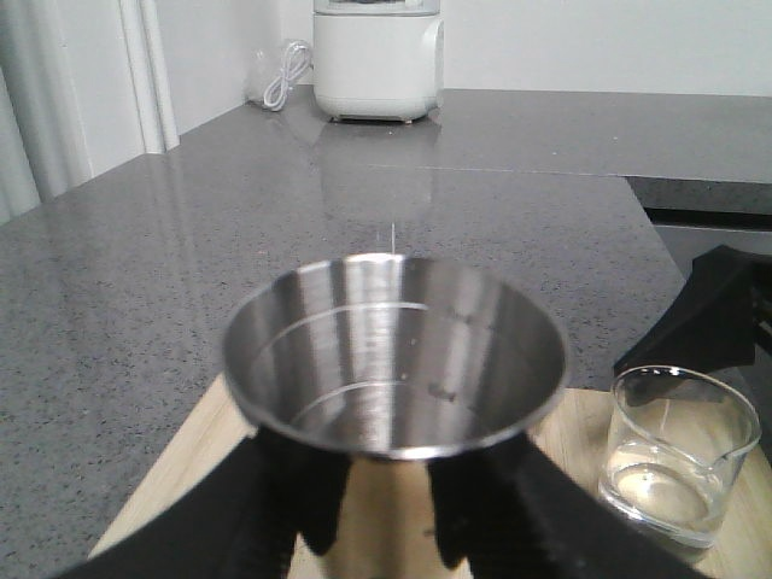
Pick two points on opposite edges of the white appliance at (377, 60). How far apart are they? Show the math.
Actual size ≈ 20.6 cm
Opposite edges: (314, 60), (442, 60)
Size in the image = 442 − 314 = 128 px
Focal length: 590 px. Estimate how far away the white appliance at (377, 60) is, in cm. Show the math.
Distance from the camera = focal length × actual size / size in the image = 590 × 20.6 / 128 = 95.0 cm
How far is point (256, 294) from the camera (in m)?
0.098
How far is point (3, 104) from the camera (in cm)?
58.6
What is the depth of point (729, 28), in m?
1.129
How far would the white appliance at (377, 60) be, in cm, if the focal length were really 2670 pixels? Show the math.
Distance from the camera = focal length × actual size / size in the image = 2670 × 20.6 / 128 = 429.7 cm
